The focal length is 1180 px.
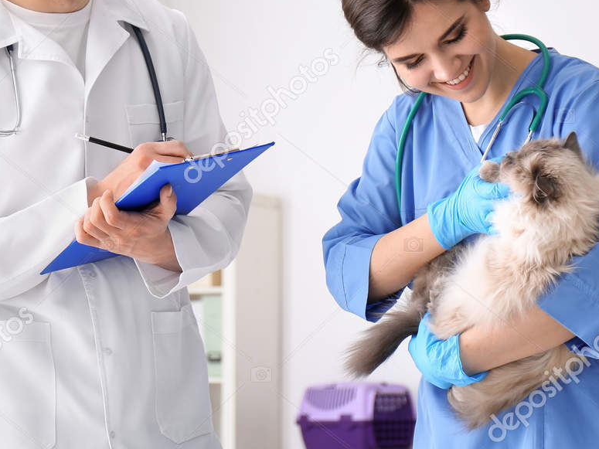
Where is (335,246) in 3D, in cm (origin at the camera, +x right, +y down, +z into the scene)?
(6, 3, 191)

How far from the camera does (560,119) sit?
1.77 metres

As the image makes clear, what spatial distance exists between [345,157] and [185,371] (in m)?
4.31

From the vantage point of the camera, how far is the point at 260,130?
612 centimetres

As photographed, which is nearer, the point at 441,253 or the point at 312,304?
the point at 441,253

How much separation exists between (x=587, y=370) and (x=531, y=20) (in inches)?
169

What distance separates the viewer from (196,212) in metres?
1.79

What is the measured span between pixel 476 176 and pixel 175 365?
0.52 metres

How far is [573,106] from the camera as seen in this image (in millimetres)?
1757

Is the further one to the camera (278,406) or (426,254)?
(278,406)

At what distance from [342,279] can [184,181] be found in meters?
0.39

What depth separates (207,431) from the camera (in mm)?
1797

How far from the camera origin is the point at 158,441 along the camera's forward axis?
5.59 feet

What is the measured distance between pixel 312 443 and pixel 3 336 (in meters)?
4.02

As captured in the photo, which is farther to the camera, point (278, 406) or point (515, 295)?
point (278, 406)

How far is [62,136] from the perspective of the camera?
1787 millimetres

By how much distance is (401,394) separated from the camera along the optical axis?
5.49 metres

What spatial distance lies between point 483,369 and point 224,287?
13.3 feet

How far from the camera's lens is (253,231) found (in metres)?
5.85

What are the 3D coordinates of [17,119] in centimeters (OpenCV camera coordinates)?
(-43, -16, 177)

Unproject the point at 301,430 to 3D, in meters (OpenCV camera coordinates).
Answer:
(0.01, 0.98, 5.66)
